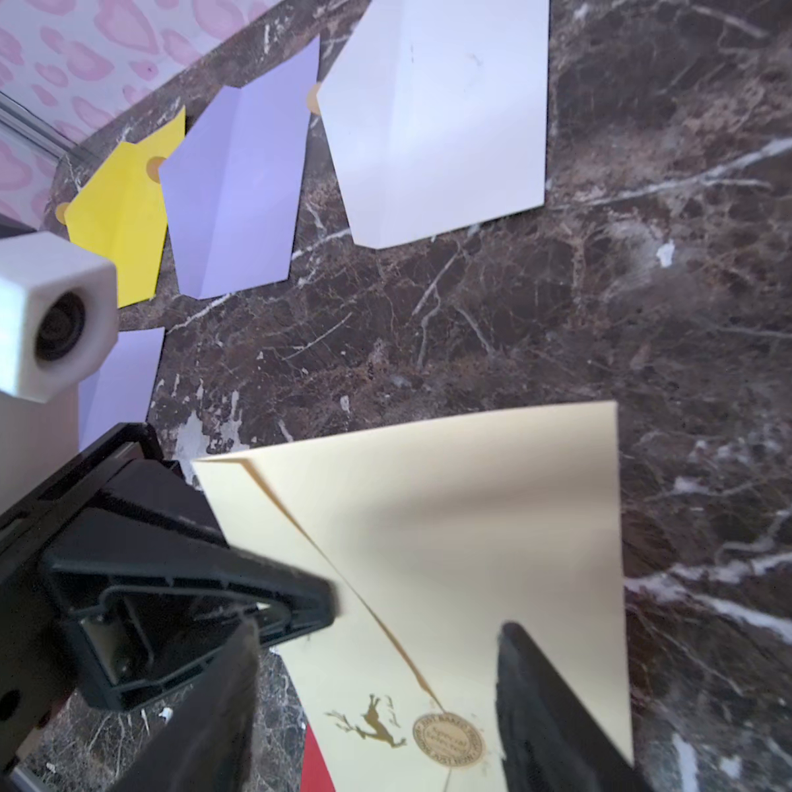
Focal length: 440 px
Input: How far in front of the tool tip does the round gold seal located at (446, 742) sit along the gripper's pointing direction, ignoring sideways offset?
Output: ~2.1 centimeters
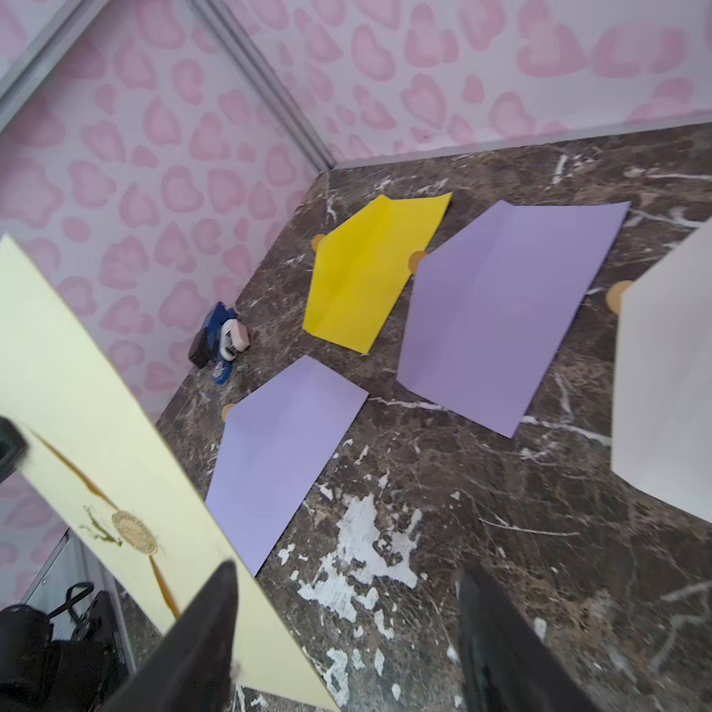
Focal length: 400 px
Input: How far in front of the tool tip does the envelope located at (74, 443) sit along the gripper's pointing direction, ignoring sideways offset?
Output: ~5.8 centimeters
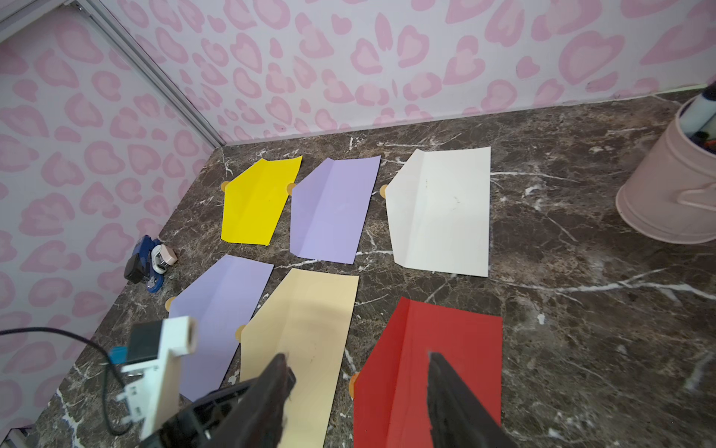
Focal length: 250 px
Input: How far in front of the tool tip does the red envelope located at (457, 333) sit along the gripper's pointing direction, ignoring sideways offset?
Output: ~16.0 centimeters
